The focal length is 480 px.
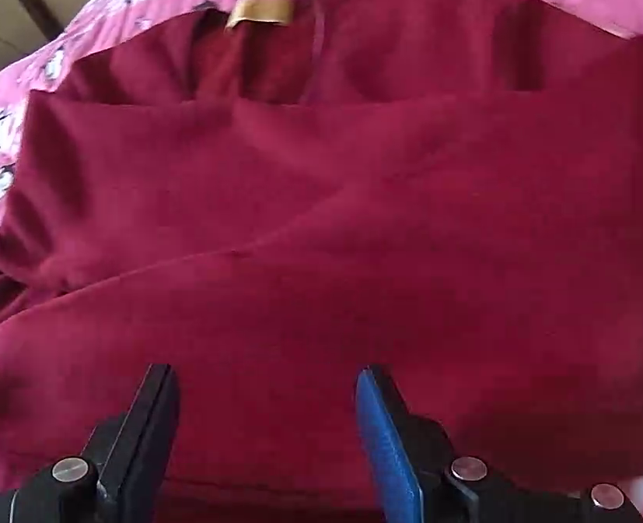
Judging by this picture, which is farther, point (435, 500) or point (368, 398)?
point (368, 398)

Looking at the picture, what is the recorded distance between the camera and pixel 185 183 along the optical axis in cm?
25.5

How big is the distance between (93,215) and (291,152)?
0.443ft

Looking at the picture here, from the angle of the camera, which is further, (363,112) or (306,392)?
(363,112)

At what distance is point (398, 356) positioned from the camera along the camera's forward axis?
0.503 feet

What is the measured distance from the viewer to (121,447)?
7.9 centimetres

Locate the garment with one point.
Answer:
(334, 210)

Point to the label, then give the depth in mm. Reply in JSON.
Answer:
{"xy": [260, 12], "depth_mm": 248}

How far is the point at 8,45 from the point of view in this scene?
5.204 feet

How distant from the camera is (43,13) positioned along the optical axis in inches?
56.61

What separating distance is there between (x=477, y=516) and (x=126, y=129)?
0.282 meters

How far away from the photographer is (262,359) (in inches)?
6.44

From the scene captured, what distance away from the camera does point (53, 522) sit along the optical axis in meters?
0.056

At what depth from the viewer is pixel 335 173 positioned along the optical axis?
0.684ft

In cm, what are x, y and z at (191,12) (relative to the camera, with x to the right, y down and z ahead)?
(-8.3, -16.7, 28.1)

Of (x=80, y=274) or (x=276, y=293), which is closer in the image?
(x=276, y=293)

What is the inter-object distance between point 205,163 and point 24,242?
0.139 metres

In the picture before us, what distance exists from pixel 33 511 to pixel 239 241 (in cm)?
17.4

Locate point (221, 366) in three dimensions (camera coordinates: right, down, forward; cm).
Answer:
(-3.5, 3.7, 16.4)
